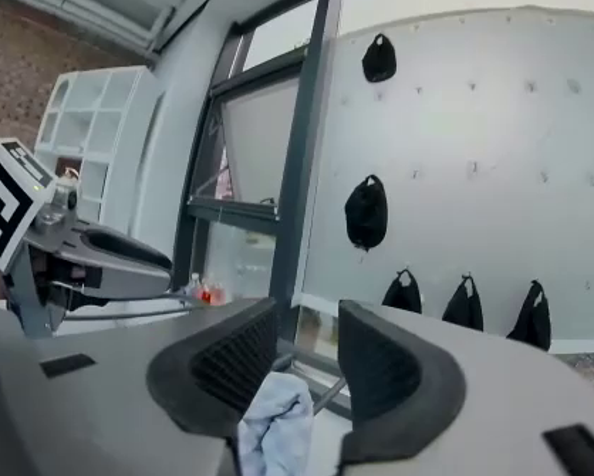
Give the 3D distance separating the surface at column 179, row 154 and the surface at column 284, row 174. Approx. 89.5 cm.
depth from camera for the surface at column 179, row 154 Approx. 125.8 cm.
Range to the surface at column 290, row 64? Approx. 84.6 cm.
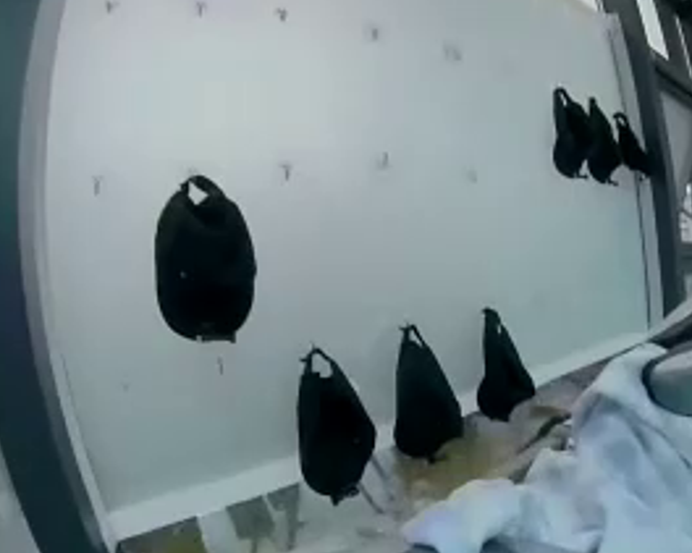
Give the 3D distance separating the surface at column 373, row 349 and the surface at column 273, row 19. Approx. 64.6 cm.
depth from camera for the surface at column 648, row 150 Approx. 108.9 cm.
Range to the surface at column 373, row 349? Approx. 72.8 cm.
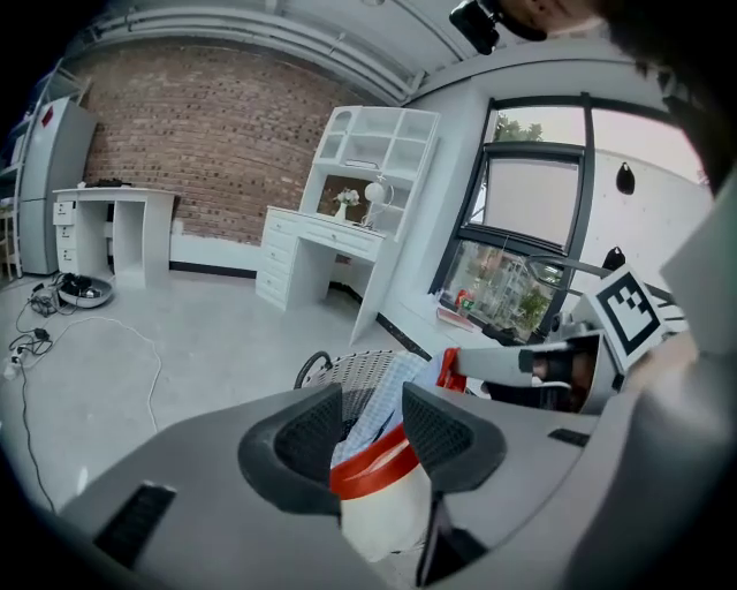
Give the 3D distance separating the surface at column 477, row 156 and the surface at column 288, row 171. Approx. 181.2 cm.
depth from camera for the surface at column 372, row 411 Approx. 49.7 cm.
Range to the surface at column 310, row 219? Approx. 106.2 cm.
